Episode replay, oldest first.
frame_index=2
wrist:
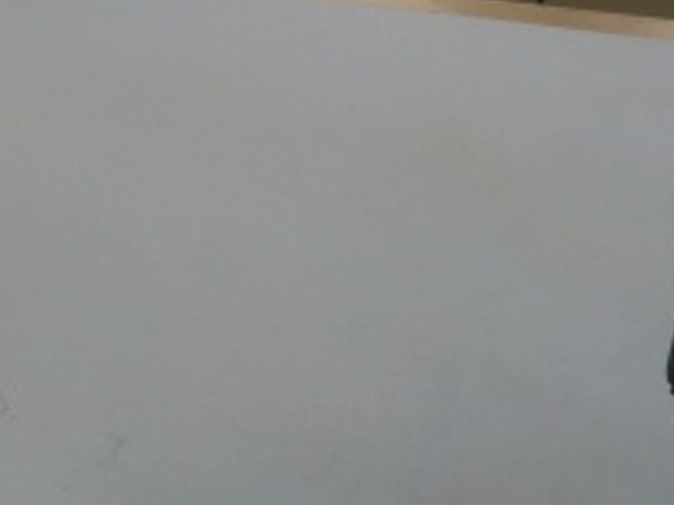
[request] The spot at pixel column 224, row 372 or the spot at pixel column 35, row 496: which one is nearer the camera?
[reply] The spot at pixel column 35, row 496
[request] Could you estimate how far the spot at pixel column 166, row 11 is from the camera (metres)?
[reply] 0.431 meters
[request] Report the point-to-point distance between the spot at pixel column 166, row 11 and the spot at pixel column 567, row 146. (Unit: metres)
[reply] 0.256 meters
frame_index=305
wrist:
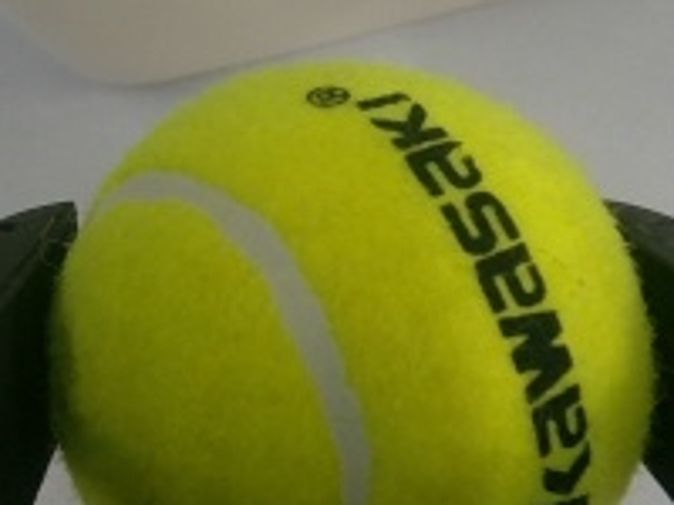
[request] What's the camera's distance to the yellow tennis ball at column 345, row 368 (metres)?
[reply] 0.065 meters
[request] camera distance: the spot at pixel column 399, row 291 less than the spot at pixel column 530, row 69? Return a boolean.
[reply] True
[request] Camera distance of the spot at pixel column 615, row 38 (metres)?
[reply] 0.242 meters
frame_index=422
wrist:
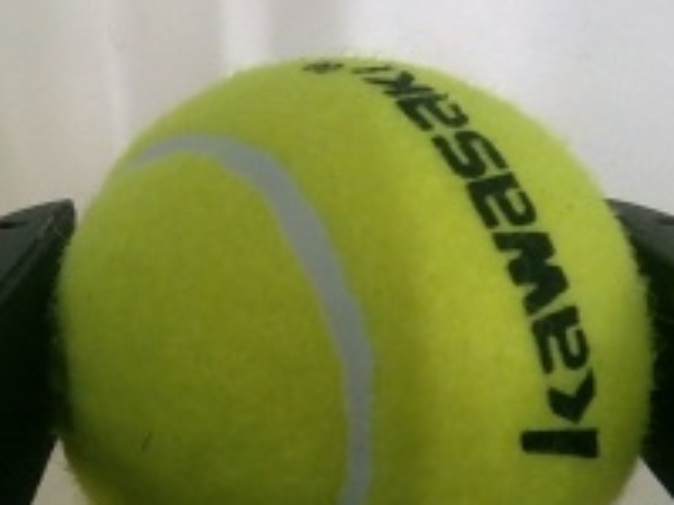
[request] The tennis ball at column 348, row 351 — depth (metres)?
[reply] 0.065 meters
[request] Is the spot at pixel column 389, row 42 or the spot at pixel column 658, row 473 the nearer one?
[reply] The spot at pixel column 658, row 473
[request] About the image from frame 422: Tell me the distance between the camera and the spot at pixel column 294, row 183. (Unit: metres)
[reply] 0.069 meters
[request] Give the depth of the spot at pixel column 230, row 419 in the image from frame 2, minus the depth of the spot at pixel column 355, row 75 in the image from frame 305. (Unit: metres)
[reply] 0.094 meters
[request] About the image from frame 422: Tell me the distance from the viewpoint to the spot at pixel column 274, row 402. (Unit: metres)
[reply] 0.067 meters
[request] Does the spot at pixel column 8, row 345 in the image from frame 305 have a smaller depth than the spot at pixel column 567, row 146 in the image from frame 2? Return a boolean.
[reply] True
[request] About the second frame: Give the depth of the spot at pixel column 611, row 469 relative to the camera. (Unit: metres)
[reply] 0.074 meters
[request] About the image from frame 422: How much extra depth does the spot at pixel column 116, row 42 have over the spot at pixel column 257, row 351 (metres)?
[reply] 0.147 meters
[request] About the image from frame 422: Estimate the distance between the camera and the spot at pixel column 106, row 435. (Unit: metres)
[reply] 0.074 meters
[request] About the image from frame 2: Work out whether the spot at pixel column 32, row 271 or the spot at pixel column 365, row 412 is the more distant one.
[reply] The spot at pixel column 32, row 271
